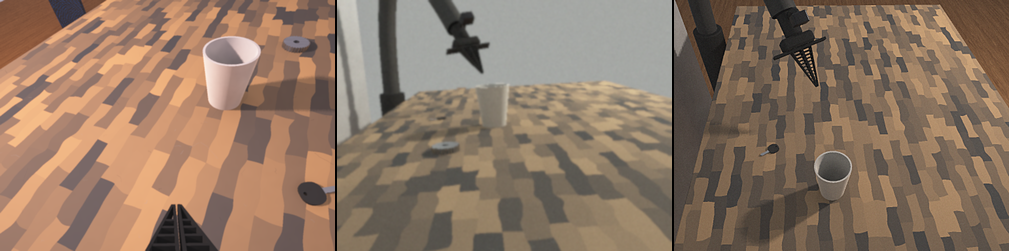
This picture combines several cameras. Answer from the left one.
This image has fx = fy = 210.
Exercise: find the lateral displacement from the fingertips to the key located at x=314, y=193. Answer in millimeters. 151 millimeters right
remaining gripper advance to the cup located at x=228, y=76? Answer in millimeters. 136 millimeters
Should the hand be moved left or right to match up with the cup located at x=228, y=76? Right
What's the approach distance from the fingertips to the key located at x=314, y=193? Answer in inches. 3.4 inches
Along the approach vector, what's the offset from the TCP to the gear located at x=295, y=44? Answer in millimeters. 274 millimeters
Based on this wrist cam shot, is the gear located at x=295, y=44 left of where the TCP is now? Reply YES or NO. NO
